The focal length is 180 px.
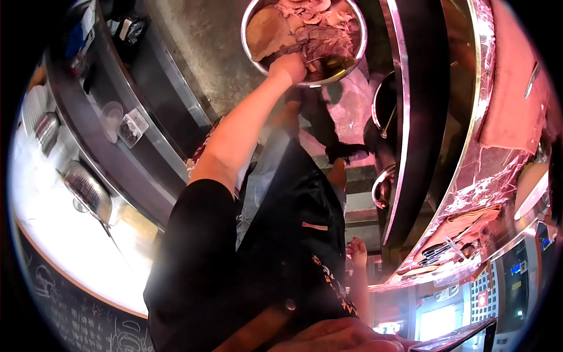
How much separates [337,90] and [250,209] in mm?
777

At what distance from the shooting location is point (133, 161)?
0.754m

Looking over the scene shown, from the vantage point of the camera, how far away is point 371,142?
1.025m

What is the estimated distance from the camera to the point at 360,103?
33.68 inches

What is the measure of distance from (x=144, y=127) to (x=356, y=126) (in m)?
1.118

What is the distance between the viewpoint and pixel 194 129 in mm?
1015

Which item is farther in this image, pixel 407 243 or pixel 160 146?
pixel 160 146

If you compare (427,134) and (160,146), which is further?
(160,146)

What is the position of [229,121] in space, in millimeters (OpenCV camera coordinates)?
(-107, -109, 312)

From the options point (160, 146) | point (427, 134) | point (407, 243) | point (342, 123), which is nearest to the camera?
point (427, 134)

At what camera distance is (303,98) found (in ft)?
3.131

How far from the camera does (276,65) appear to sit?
1.206 ft

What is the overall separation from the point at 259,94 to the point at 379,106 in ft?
1.675

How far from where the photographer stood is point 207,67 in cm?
81.3

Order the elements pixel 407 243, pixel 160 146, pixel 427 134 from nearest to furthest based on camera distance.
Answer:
pixel 427 134
pixel 407 243
pixel 160 146

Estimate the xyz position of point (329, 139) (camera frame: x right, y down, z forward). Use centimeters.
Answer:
(26.9, -25.9, 111.3)

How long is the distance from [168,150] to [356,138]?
3.470 ft

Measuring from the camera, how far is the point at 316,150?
1210 mm

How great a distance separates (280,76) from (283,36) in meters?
0.226

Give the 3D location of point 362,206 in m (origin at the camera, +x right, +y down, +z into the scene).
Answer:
(0.699, 0.249, 1.560)

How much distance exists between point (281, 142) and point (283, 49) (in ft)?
1.014

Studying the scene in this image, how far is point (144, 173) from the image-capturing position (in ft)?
2.586
